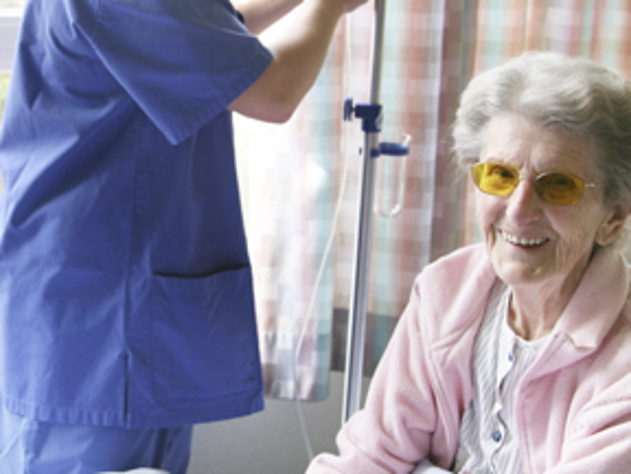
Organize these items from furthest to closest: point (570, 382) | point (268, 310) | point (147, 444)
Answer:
point (268, 310) → point (147, 444) → point (570, 382)

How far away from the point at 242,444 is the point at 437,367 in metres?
1.05

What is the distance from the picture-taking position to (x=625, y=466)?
1.37 meters

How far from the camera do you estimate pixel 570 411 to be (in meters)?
1.48

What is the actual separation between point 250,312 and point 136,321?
0.62 feet

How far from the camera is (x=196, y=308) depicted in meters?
1.78

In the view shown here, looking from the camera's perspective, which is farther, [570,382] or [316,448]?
[316,448]

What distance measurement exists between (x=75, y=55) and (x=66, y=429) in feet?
1.81

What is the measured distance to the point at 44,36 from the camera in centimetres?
174

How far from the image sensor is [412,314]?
1703 mm

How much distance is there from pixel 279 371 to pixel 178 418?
24.0 inches

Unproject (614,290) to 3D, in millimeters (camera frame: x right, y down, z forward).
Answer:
(349, 61, 1489)

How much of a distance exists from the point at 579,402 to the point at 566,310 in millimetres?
113

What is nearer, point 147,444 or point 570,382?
point 570,382

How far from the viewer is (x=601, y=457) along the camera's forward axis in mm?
1374

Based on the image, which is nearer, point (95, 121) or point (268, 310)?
point (95, 121)

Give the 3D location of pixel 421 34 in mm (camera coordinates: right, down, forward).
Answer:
(206, -394, 2389)

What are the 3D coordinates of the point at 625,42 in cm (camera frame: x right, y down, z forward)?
(65, -41, 262)

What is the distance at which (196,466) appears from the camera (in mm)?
2562

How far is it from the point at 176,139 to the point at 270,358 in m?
0.83

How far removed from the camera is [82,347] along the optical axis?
177cm

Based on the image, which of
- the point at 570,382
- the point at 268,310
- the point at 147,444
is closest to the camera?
the point at 570,382

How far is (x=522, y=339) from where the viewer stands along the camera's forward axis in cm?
161
